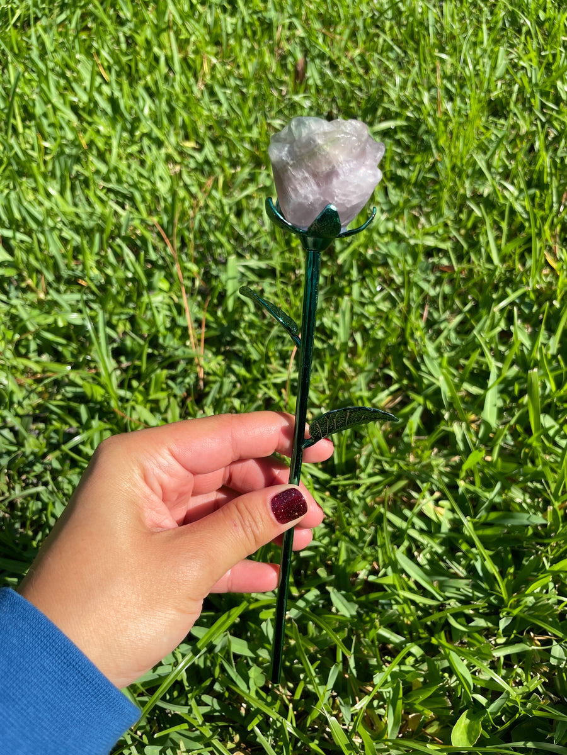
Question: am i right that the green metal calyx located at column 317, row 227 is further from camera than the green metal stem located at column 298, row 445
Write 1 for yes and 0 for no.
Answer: 0

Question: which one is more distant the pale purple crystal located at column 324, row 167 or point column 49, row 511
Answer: point column 49, row 511

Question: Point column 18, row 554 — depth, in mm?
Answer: 477mm

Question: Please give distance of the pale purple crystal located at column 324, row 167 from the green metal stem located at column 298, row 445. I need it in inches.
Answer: 5.0in

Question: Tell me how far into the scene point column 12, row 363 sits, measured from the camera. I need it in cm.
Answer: 54.2cm

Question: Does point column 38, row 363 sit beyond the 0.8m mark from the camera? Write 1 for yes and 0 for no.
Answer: 0

